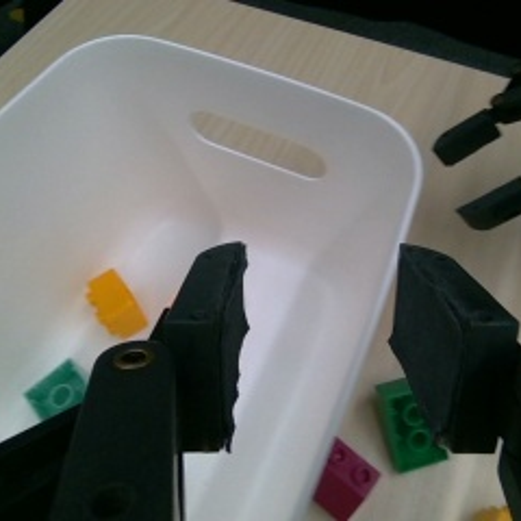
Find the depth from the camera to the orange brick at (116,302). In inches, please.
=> Approximately 11.2 inches.
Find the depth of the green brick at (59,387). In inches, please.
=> Approximately 10.5 inches.
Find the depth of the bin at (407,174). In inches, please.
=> Approximately 8.1 inches.
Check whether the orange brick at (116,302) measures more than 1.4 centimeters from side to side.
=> Yep
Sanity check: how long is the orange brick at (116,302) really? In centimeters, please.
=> Somewhere around 4.1 centimeters.
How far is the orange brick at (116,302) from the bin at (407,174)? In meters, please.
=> Best guess: 0.184 meters.
